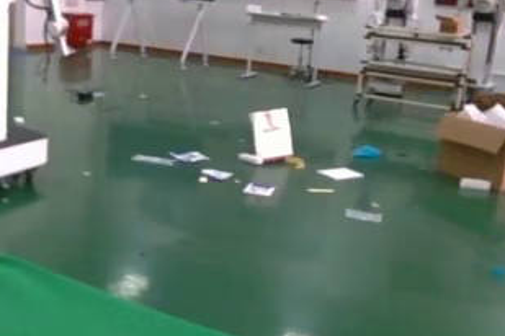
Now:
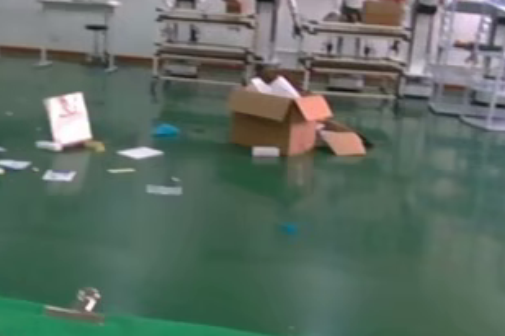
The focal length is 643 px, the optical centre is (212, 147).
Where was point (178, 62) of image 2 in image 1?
[383, 81]
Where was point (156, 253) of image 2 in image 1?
[351, 281]
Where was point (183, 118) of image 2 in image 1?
[386, 140]
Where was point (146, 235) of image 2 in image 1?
[342, 261]
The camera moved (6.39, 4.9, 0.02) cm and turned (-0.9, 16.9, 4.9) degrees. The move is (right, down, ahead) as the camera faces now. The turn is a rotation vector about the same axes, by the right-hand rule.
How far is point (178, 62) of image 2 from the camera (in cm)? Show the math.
Match in image 1: (383, 81)
Lens distortion: small
Without the rotation = (383, 81) rotated by (0.9, -16.9, -4.9) degrees = (183, 67)
Parallax in x = 183 - 178 = 5 px, too small to triangulate
Estimated depth: about 738.1 cm
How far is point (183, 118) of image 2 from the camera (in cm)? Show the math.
Match in image 1: (386, 140)
Lens distortion: small
Without the rotation = (386, 140) rotated by (0.9, -16.9, -4.9) degrees = (191, 124)
Parallax in x = 191 - 183 = 8 px, too small to triangulate
Estimated depth: about 562.8 cm
